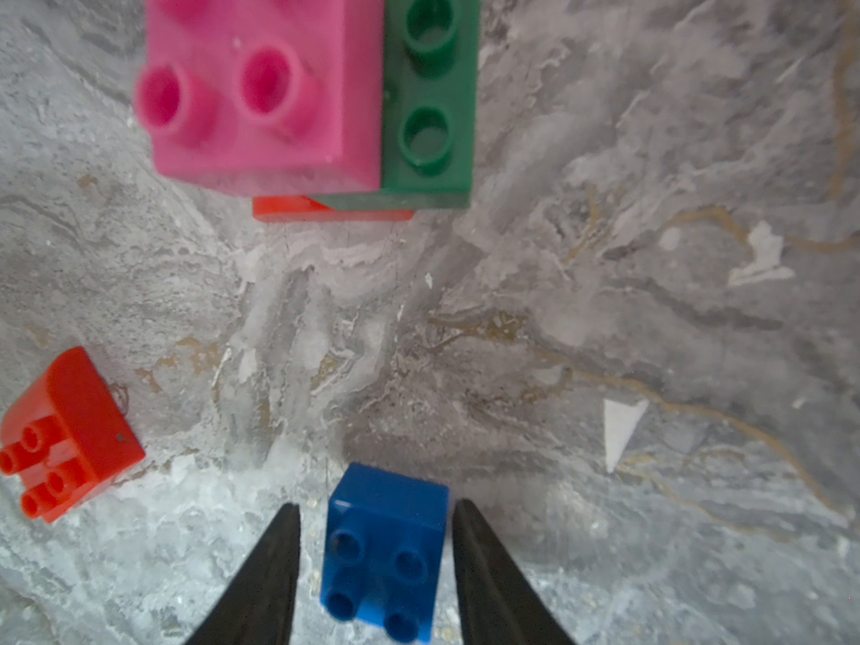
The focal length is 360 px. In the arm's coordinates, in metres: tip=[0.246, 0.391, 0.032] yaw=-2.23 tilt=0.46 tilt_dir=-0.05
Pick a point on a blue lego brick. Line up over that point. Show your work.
Blue lego brick: pixel (382, 553)
Going straight down, the gripper lands at: (382, 523)
Gap right in the picture ≈ 0.003 m
Gap up in the picture ≈ -0.002 m
Picture right, in the arm's axes = (cos(yaw), sin(yaw)) = (cos(-2.23), sin(-2.23)) = (-0.612, -0.790)
Picture up, in the arm's axes = (-sin(yaw), cos(yaw)) = (0.790, -0.612)
Move = gap right · picture right + gap up · picture up = 0.003 · (-0.612, -0.790) + (-0.002) · (0.790, -0.612) = (-0.003, -0.001) m
Target = tip + move = (0.246, 0.391) + (-0.003, -0.001) = (0.243, 0.390) m
Length of the move = √((-0.003)² + (-0.001)²) = 0.003 m
Lined up to begin with (within 0.02 m)? 0.003 < 0.02, so yes
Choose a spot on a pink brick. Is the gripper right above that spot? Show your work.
Pink brick: pixel (264, 93)
Going straight down, the gripper lands at: (382, 523)
Gap right in the picture ≈ -0.007 m
Gap up in the picture ≈ 0.084 m
Picture right, in the arm's axes = (cos(yaw), sin(yaw)) = (cos(-2.23), sin(-2.23)) = (-0.612, -0.790)
Picture up, in the arm's axes = (-sin(yaw), cos(yaw)) = (0.790, -0.612)
Move = gap right · picture right + gap up · picture up = -0.007 · (-0.612, -0.790) + 0.084 · (0.790, -0.612) = (0.071, -0.046) m
Target = tip + move = (0.246, 0.391) + (0.071, -0.046) = (0.317, 0.345) m
Length of the move = √(0.071² + (-0.046)²) = 0.085 m
Lined up (within 0.02 m)? 0.085 ≥ 0.02, so no
